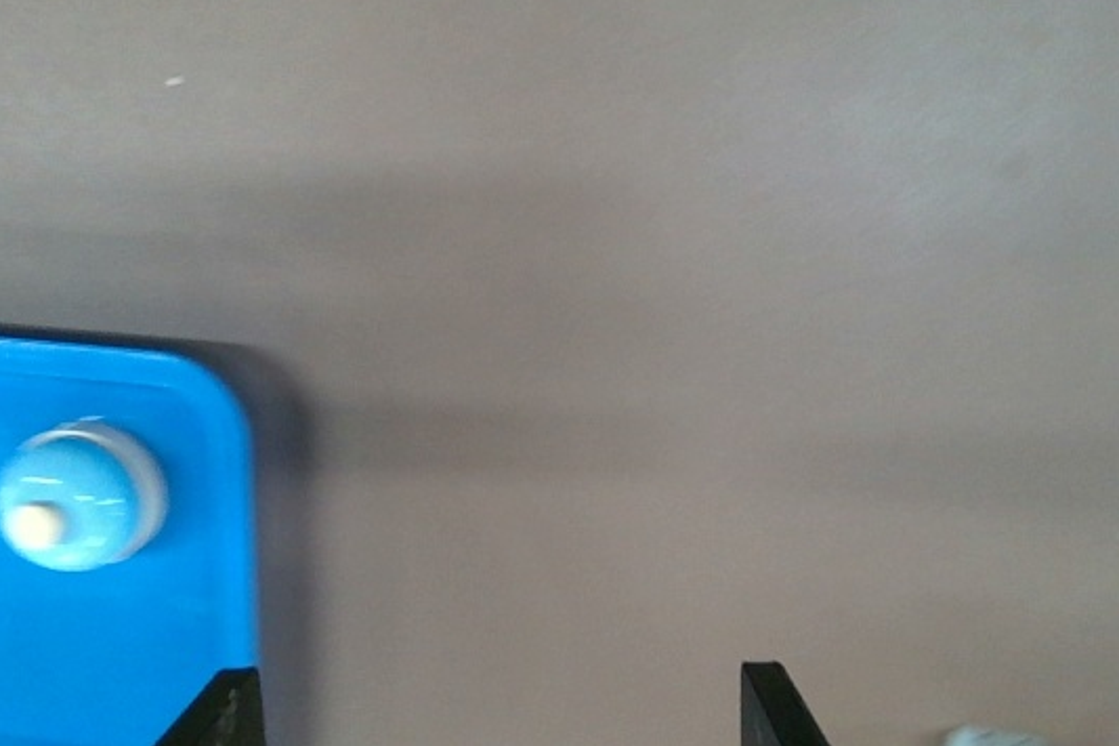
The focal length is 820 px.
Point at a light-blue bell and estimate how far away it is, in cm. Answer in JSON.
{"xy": [76, 499], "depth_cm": 33.1}
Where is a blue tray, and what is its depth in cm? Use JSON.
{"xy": [236, 507], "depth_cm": 33.1}
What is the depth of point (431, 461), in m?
0.353
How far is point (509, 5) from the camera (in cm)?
30.5
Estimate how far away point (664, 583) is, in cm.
35.8
